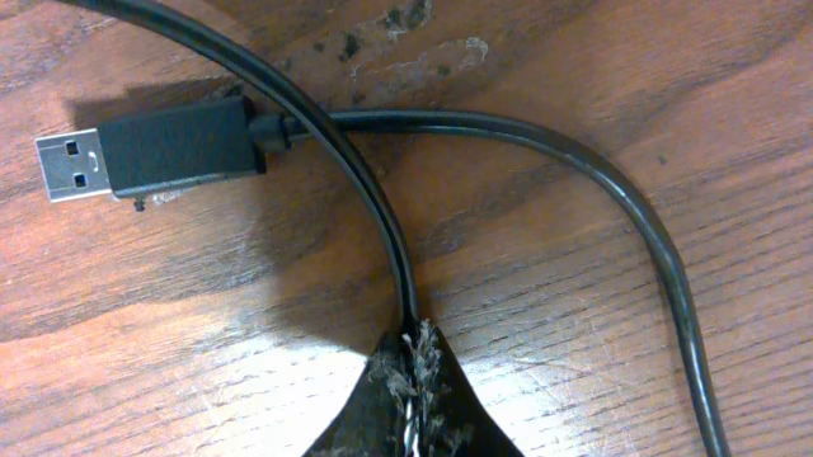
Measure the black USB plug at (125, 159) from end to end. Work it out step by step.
True size ≈ 4.0 cm
Edges: (44, 176), (249, 134)
Apparent size = √((249 - 44)² + (176 - 134)²) = 209 px
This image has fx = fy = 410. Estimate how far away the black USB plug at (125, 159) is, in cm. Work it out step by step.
Depth = focal length × true size / apparent size = 410 × 4.0 / 209 = 7.8 cm
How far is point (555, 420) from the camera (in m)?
0.102
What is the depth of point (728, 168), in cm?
8.3
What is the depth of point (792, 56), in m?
0.077
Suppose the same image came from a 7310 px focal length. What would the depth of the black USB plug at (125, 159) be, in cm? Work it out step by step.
Depth = focal length × true size / apparent size = 7310 × 4.0 / 209 = 139.9 cm
